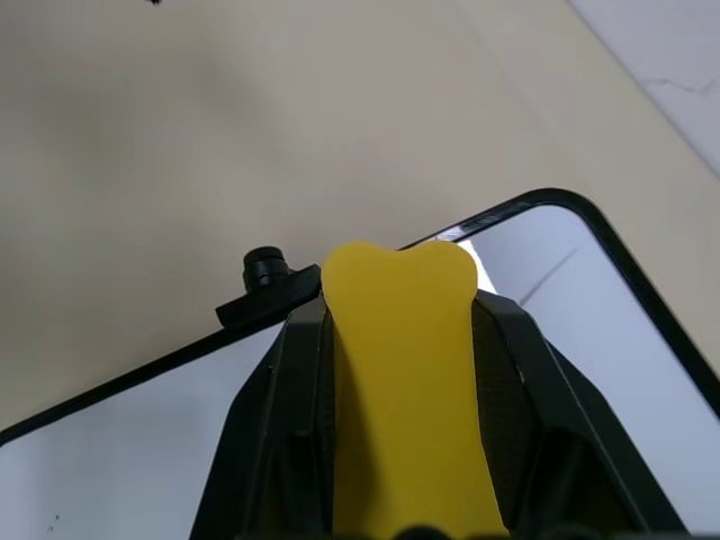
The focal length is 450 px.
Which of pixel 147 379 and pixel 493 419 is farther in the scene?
pixel 147 379

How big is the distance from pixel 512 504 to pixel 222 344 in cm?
9.5

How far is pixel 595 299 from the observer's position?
115 millimetres

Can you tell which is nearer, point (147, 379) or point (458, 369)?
point (458, 369)

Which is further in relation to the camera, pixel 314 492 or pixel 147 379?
pixel 147 379

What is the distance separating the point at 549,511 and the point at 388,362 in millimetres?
36

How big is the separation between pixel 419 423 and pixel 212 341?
79 mm

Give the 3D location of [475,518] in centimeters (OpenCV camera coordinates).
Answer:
(2.2, 4.5, 8.0)

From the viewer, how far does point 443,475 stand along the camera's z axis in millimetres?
81

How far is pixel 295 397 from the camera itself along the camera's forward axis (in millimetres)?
66

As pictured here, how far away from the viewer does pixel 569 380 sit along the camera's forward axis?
6.8 cm

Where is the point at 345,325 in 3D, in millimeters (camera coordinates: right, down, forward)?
(-2, 11, 91)

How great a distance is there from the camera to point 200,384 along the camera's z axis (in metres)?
0.13

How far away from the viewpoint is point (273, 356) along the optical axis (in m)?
0.08

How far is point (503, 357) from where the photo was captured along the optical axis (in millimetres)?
74

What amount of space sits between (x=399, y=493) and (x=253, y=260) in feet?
0.28

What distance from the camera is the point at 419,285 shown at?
9.2 centimetres

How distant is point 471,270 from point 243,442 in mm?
55

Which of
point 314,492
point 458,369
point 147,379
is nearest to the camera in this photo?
point 314,492

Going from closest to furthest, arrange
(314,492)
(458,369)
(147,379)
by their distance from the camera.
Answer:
(314,492) < (458,369) < (147,379)

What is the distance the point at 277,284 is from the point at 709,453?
11.6 cm

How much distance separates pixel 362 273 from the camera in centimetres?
9.3

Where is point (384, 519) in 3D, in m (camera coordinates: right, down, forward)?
(0.006, 0.047, 0.082)
